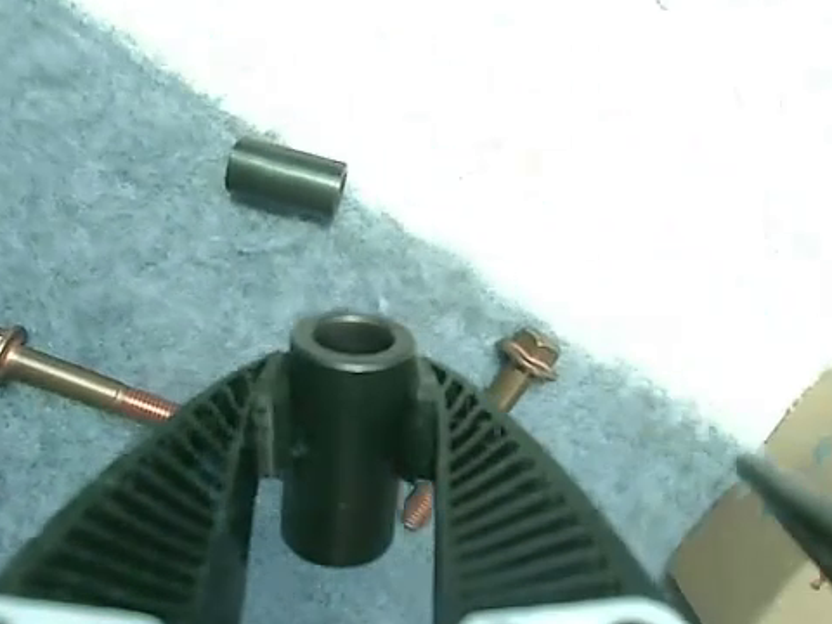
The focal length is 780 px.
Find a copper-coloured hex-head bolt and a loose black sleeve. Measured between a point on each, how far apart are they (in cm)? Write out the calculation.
Copper-coloured hex-head bolt: pixel (524, 359), depth ≈ 24.0 cm
Loose black sleeve: pixel (286, 181), depth ≈ 23.5 cm
Gap in the image plane ≈ 9.1 cm
Depth gap = 24.0 − 23.5 = 0.5 cm
Straight-line distance = √(gap in the image plane² + depth gap²) = √(9.1² + 0.5²) = 9.1 cm
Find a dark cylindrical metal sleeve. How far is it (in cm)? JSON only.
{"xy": [345, 449], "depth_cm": 11.2}
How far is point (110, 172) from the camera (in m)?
0.252
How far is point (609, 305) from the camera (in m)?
0.247
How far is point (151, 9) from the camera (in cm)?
24.5
